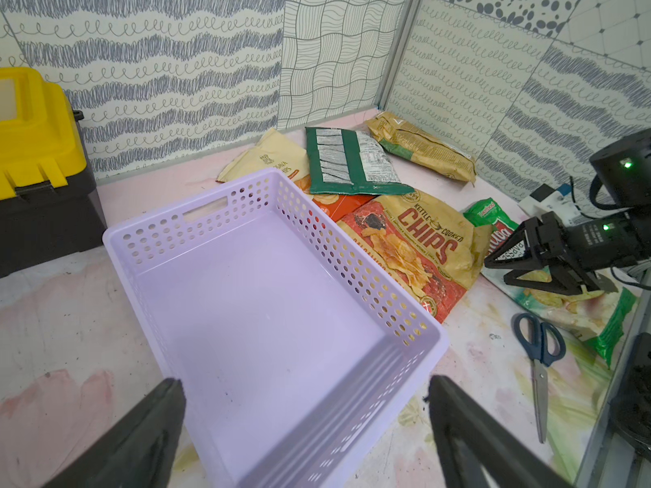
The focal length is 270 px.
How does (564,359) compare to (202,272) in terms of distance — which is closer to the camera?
(202,272)

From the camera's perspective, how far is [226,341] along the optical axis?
342mm

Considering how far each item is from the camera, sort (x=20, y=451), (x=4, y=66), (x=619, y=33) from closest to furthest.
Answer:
(x=20, y=451) → (x=4, y=66) → (x=619, y=33)

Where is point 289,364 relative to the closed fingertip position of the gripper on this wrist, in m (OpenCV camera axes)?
(-0.039, 0.092, 0.245)

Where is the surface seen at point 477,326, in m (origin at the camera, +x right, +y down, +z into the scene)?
(0.227, 0.116, 0.434)

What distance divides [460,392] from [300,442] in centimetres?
27.2

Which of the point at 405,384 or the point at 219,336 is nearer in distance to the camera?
the point at 405,384

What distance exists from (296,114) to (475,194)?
1.550ft

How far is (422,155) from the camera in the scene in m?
0.656

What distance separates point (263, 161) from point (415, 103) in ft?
1.771

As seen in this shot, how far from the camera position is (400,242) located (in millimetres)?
480

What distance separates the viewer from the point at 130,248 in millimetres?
331

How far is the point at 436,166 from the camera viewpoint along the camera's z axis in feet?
2.122

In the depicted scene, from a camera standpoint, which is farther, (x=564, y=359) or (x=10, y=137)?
(x=564, y=359)

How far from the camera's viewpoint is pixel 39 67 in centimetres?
34.2

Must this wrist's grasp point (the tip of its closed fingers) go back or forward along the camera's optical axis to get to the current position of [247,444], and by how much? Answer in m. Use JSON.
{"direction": "forward", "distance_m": 0.190}

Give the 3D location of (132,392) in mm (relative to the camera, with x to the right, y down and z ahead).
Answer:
(-212, 152, 288)

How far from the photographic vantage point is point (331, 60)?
26.42 inches

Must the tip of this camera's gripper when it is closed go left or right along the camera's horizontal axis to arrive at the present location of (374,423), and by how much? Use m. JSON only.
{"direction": "right", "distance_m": 0.049}

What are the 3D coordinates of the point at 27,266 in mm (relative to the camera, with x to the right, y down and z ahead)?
(-398, 28, 336)

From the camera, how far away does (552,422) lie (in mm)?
366

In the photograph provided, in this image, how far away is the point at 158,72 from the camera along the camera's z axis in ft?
1.442

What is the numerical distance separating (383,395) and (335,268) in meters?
0.170

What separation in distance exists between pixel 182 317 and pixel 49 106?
0.903ft

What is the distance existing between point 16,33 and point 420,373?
0.612 meters

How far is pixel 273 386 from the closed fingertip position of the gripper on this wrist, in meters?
0.258

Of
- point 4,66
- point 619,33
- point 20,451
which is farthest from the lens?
point 619,33
